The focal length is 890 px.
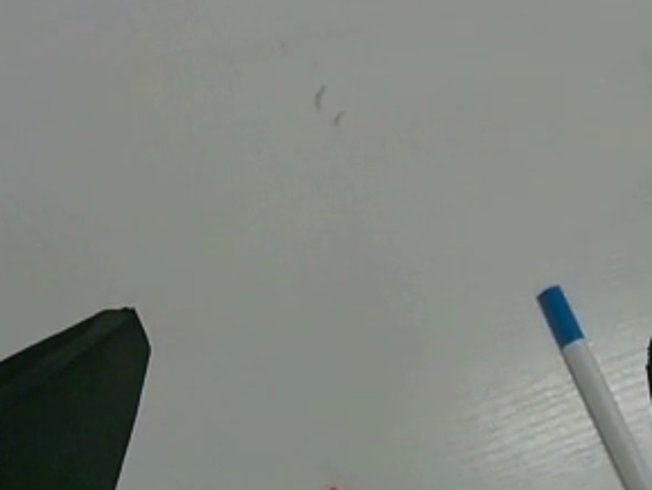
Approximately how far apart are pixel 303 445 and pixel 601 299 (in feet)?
0.549

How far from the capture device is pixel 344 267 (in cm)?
46.0

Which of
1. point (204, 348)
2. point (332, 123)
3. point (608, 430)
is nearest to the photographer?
point (608, 430)

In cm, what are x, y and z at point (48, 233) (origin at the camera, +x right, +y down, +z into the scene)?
(-14.2, -0.6, 47.5)

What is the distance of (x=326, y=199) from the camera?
18.57 inches

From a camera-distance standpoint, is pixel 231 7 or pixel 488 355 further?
pixel 231 7

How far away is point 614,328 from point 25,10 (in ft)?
1.217

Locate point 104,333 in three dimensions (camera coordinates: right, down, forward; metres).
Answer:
(-0.033, 0.013, 0.137)

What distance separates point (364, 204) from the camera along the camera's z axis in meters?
0.469

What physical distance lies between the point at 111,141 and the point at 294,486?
0.680 ft

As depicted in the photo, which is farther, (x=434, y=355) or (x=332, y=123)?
(x=332, y=123)

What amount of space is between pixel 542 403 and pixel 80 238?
0.251 meters

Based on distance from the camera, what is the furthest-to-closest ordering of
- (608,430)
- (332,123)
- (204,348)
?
(332,123) → (204,348) → (608,430)

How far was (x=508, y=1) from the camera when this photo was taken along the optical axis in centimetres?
50.3

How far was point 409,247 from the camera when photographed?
0.461m

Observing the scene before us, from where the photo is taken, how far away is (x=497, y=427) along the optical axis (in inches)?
16.91

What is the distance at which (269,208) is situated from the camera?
1.549 feet

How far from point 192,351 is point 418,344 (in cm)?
11.2

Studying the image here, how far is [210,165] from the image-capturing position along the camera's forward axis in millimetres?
482

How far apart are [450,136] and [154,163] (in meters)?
0.159

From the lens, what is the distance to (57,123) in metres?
0.495

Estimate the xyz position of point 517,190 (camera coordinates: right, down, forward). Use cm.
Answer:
(10.3, -2.9, 46.7)

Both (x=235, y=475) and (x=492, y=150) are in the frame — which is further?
(x=492, y=150)
